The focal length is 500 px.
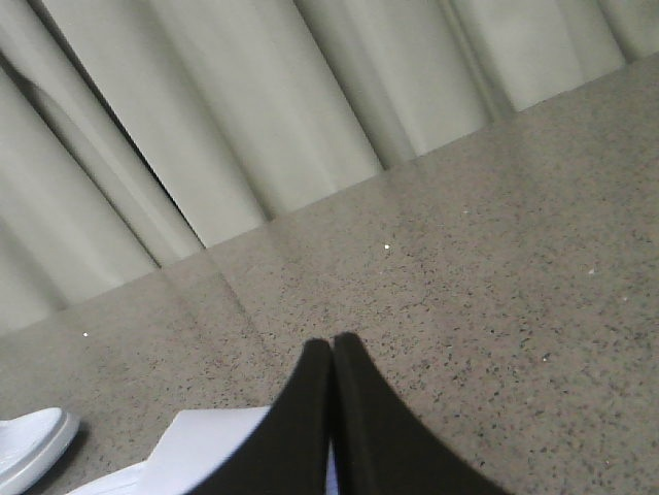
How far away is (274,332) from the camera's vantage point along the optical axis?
40.5 centimetres

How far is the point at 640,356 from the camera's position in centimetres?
23.1

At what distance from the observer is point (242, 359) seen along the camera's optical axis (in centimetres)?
39.2

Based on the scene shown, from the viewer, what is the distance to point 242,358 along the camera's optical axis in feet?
1.291

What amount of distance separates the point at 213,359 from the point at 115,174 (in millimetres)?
368

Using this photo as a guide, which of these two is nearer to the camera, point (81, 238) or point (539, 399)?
point (539, 399)

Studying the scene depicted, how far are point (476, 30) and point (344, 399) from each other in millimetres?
567

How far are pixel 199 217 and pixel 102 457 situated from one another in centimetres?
36.4

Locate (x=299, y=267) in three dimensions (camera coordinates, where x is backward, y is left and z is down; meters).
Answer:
(-0.490, 0.034, 0.030)

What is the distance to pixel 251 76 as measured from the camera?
605 millimetres

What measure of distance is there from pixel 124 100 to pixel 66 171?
140 mm

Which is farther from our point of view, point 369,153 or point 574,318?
point 369,153

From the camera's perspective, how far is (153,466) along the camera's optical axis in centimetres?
22.8

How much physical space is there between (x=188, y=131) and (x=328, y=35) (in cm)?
20.6

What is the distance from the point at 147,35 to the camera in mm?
579

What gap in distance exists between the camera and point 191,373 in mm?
409

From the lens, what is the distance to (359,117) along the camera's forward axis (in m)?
0.622

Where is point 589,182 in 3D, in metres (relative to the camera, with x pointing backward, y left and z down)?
(-0.381, -0.192, -0.041)

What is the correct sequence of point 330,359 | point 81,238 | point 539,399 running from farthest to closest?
1. point 81,238
2. point 539,399
3. point 330,359

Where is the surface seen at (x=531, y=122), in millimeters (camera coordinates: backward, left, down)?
(-534, -209, -121)

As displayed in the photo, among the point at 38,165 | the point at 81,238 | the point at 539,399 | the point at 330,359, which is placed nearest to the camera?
the point at 330,359

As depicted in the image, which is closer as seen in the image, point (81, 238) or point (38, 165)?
point (38, 165)

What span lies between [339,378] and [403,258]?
0.323m
